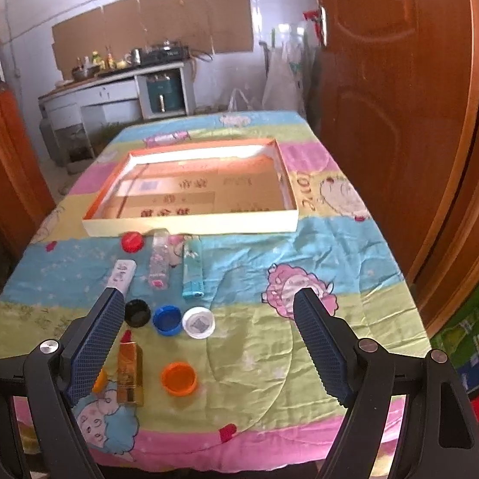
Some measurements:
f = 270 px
Which direction, right or left, gets the red bottle cap located at <133, 241> over to the cartoon-print cloth located at <259, 410>? -> right
Which way across the photo must the red bottle cap located at <133, 241> be dragged so that it reaches the shallow orange-rimmed cardboard tray located at <214, 186>? Answer right or left. -> right
Looking at this image, is the white cap located at <197, 320> narrow enough for a gripper whose fingers open to 1.8 cm? -> no
